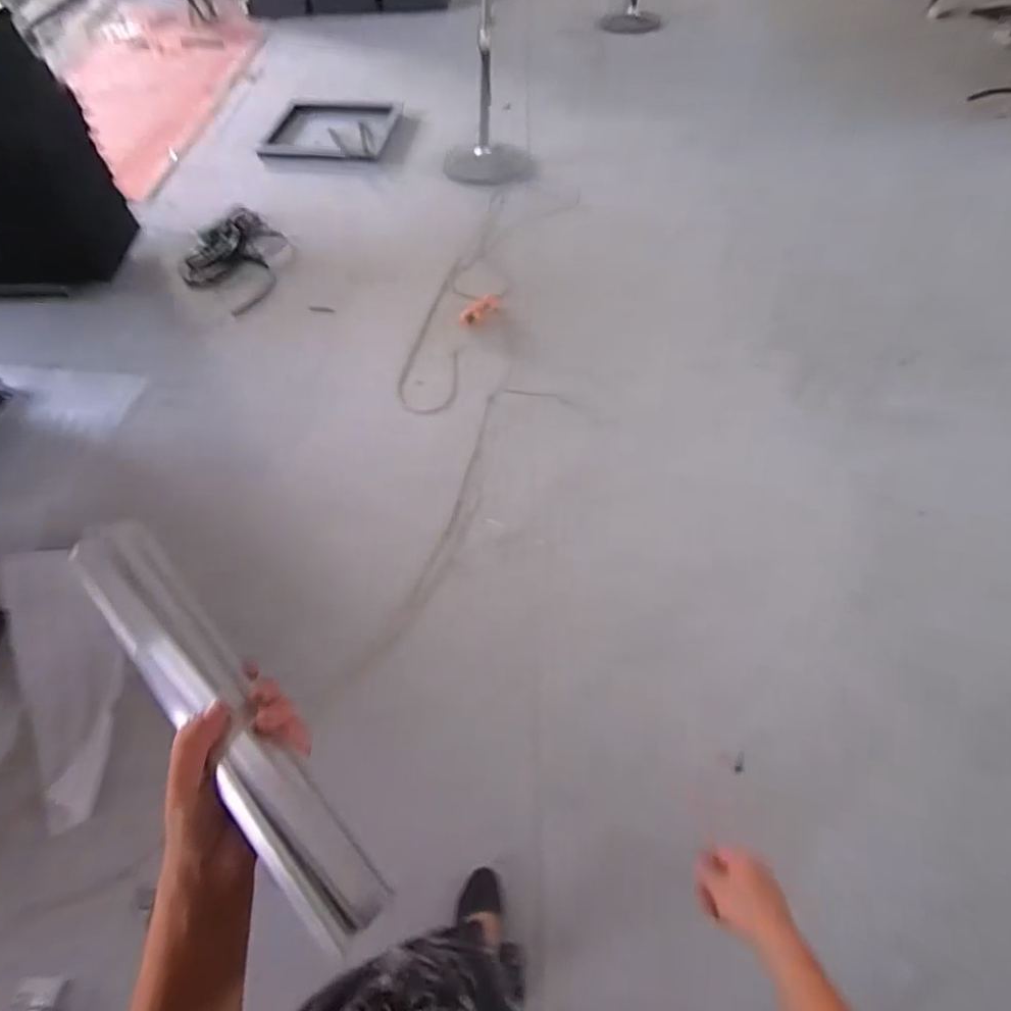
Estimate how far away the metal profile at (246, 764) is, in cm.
42.5
